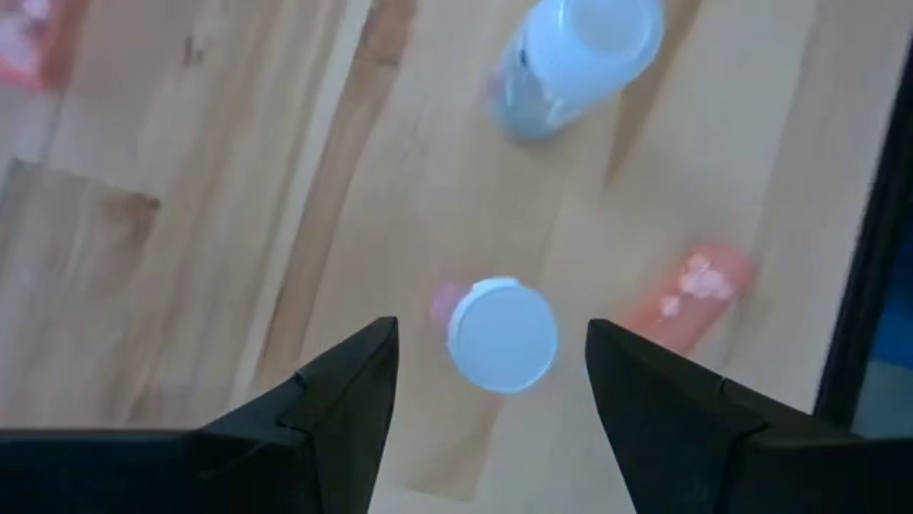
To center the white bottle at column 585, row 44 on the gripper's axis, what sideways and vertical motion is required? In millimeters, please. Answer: The gripper should go 21 mm right and 67 mm up.
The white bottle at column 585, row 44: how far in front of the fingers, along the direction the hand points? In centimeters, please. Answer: 3 cm or so.
